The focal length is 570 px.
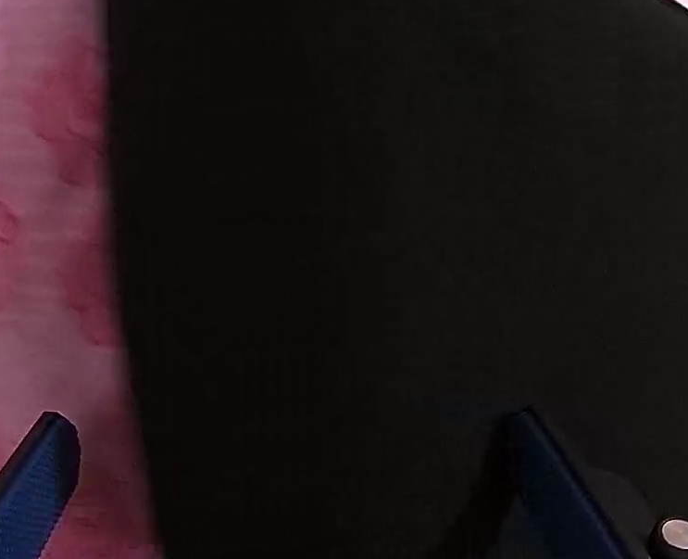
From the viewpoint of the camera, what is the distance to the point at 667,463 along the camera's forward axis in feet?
0.471

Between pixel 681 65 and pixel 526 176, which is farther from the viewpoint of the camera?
pixel 681 65

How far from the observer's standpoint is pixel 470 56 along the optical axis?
0.132 metres

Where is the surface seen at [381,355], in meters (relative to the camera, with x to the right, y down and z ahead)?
(0.008, 0.015, 0.115)

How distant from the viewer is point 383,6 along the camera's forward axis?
12.3cm

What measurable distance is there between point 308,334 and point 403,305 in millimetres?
21

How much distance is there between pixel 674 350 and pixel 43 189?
17.6 cm

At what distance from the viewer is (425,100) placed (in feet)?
0.409

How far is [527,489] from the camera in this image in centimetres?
11.4

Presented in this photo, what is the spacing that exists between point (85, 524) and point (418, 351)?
86mm

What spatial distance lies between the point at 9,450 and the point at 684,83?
0.225 m

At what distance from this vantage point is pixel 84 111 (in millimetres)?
128

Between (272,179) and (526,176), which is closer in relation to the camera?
(272,179)

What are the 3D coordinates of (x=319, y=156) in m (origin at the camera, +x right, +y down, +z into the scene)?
(-0.005, -0.025, 0.114)

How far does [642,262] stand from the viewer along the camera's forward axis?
146 millimetres

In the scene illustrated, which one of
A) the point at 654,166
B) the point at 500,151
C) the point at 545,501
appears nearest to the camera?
the point at 545,501

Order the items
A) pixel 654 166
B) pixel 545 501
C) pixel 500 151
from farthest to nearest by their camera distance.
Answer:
pixel 654 166 > pixel 500 151 > pixel 545 501

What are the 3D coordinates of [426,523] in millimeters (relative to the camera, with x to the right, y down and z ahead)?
(18, 52, 115)

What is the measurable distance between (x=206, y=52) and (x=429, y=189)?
2.20 inches

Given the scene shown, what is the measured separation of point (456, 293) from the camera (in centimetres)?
12.3

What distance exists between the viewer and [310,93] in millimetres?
115

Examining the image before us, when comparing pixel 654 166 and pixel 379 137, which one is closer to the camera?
pixel 379 137

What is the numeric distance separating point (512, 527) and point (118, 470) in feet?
0.303
